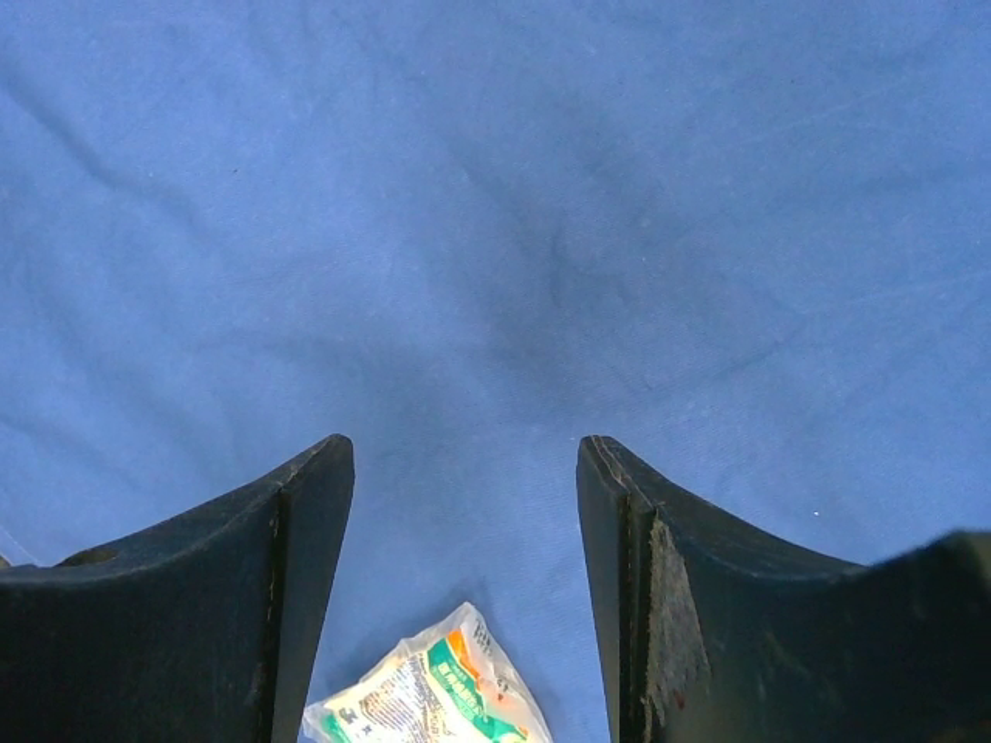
The cloth at pixel (496, 203) lies at roughly 23.2 cm from the camera.
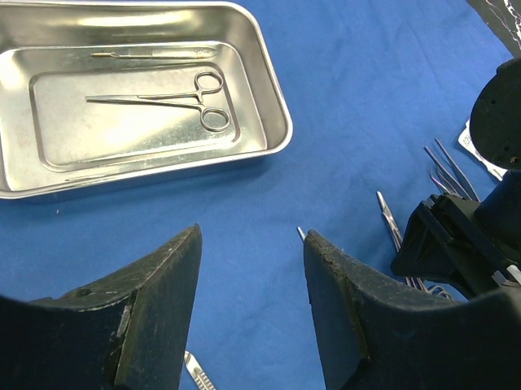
The tray at pixel (281, 122) lies at roughly 29.1 cm from the camera.
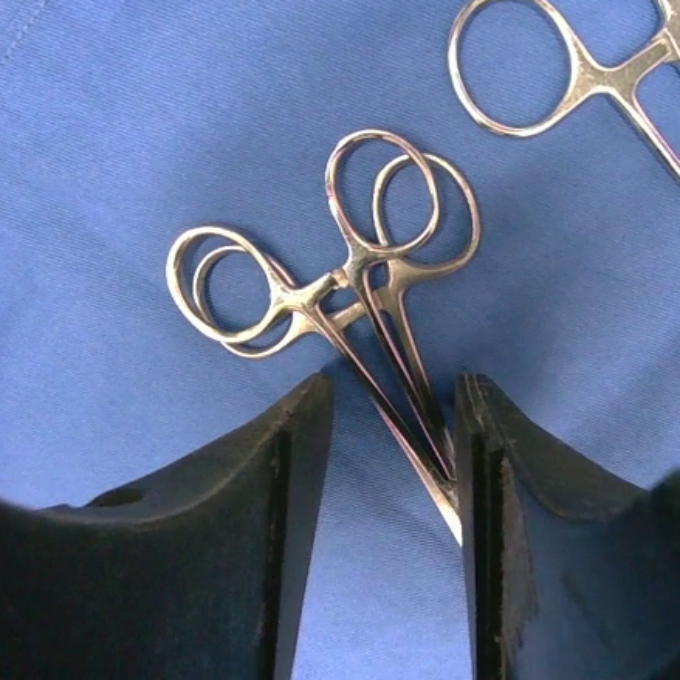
The blue drape at pixel (113, 123) lies at roughly 13.4 cm from the camera.
